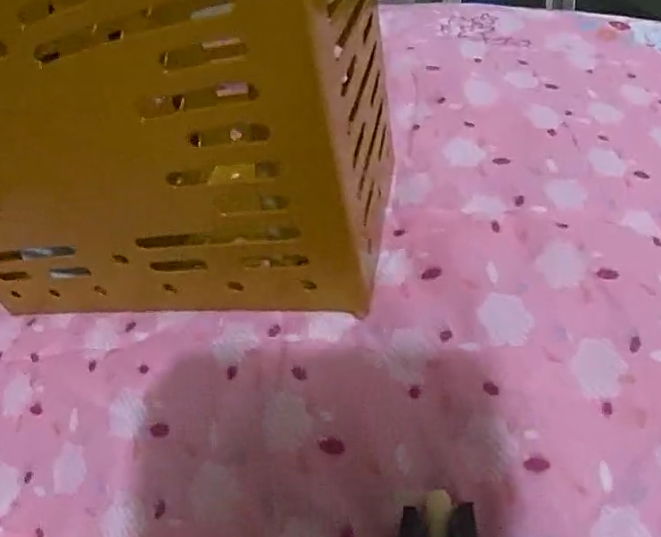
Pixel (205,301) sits 17 centimeters from the camera.
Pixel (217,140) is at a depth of 12 centimeters.
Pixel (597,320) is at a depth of 14 centimeters.
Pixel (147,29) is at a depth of 10 centimeters.
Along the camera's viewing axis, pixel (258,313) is 17 centimeters out.
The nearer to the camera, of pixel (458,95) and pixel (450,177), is pixel (450,177).
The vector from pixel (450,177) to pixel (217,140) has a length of 9 centimeters.
